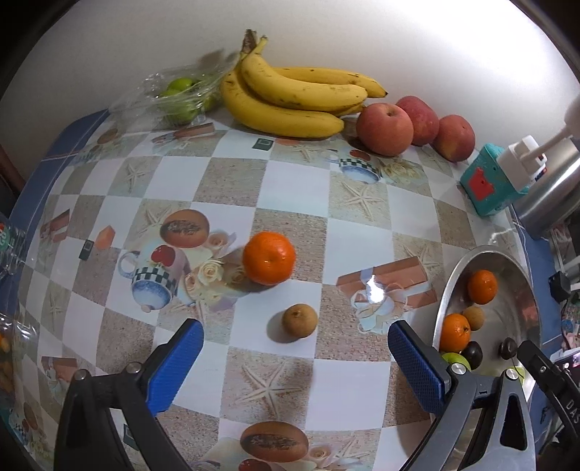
How wide is the orange located at (268, 257), for grasping purposes (centimeters)? A rough figure will do. Spell it out. Four centimetres
From this vantage point, how far off is the orange located at (268, 257) (centimeters)? A rough figure will do. Spell it out. Fifteen centimetres
